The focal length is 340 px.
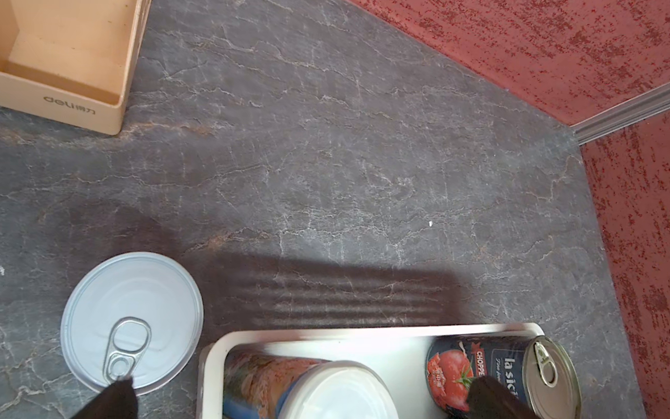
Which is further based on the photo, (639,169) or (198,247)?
(639,169)

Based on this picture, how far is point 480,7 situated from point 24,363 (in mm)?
653

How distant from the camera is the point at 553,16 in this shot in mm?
557

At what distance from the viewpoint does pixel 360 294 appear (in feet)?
1.187

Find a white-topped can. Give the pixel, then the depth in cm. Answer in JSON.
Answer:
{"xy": [131, 323], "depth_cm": 19.3}

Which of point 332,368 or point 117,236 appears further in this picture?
point 117,236

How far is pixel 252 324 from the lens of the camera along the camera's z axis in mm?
291

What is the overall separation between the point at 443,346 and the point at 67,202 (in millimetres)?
363

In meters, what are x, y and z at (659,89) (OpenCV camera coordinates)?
(0.606, -0.213, 0.707)

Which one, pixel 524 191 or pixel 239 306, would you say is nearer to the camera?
pixel 239 306

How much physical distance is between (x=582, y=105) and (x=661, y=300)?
1.200 feet

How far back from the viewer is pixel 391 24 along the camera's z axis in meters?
0.560

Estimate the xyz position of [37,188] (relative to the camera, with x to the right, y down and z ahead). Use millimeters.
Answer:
(-214, -14, 228)

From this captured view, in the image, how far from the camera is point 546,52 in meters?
0.623

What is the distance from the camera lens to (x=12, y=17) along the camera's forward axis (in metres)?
0.222

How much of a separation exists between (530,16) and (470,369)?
502 millimetres

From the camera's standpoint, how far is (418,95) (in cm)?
51.1

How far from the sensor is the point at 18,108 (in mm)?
225
